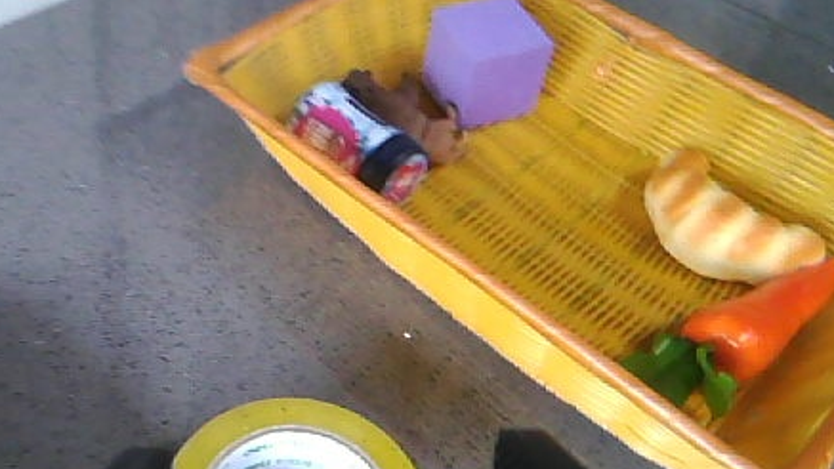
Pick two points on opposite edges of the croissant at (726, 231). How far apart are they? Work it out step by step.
True size ~ 9.5 cm
Opposite edges: (650, 179), (783, 271)
Size in pixels = sqrt((783 - 650)**2 + (271 - 179)**2) = 162 px
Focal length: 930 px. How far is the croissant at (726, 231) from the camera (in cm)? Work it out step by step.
Distance from the camera = focal length * true size / size in pixels = 930 * 9.5 / 162 = 54.5 cm
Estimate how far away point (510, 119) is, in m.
0.655
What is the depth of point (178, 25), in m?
0.684
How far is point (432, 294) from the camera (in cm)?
51.5
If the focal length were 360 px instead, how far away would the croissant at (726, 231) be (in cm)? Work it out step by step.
Distance from the camera = focal length * true size / size in pixels = 360 * 9.5 / 162 = 21.1 cm
